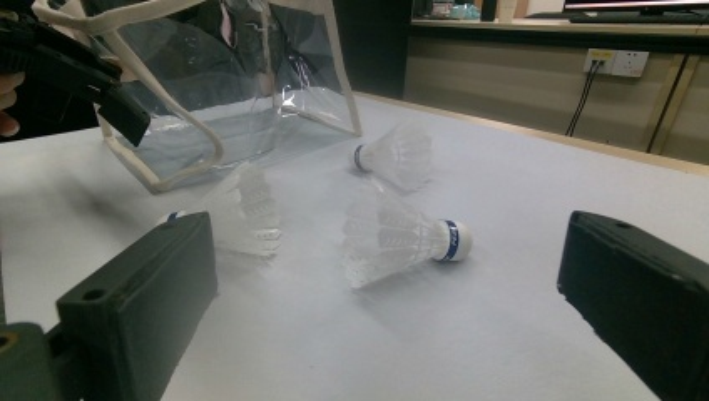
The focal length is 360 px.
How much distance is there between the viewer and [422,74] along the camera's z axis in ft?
6.16

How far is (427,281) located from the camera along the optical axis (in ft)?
0.72

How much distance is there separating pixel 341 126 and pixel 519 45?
1.37 m

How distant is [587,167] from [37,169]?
0.57m

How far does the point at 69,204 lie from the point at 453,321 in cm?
32.6

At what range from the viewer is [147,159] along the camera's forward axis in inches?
15.25

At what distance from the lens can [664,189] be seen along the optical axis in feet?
1.06

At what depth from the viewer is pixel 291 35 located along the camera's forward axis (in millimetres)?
378

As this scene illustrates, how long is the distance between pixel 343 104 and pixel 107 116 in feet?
0.83

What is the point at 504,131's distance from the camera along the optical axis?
47.4 cm

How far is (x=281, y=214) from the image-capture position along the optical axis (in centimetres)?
29.3

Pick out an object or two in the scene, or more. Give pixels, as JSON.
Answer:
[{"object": "clear plastic bag", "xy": [226, 82]}]

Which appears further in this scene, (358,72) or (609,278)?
(358,72)

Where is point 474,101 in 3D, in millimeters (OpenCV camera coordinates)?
(574, -474, 1735)

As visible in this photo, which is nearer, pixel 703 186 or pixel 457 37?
pixel 703 186

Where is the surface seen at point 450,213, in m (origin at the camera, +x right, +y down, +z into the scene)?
(0.077, 0.011, 0.292)

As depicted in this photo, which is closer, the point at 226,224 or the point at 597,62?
the point at 226,224

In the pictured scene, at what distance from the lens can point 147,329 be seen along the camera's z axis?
6.2cm
